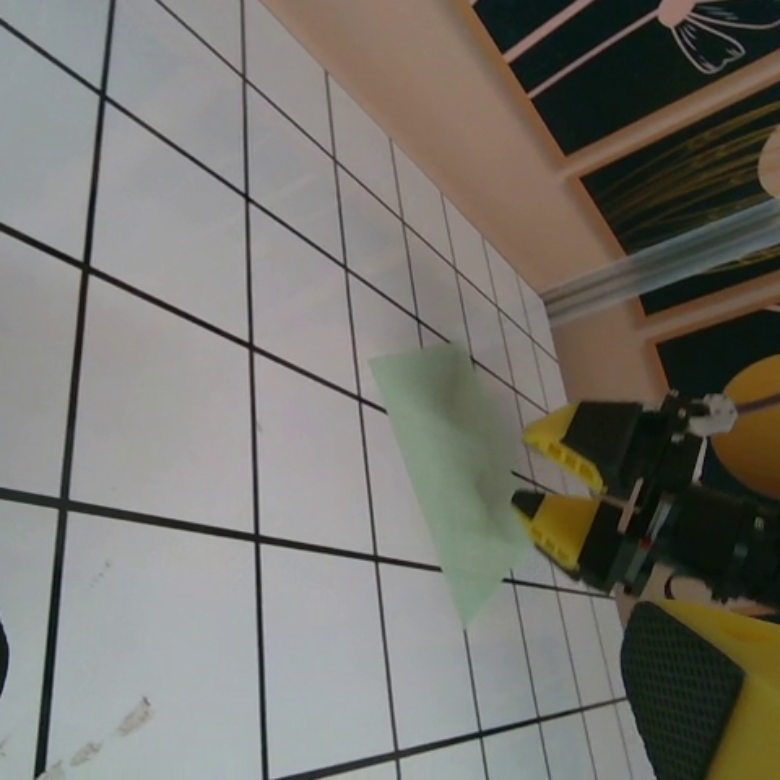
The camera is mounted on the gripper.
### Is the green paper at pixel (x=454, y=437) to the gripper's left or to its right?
right

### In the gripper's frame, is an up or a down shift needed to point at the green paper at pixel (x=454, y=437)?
down

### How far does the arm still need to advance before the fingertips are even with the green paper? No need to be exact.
371 mm

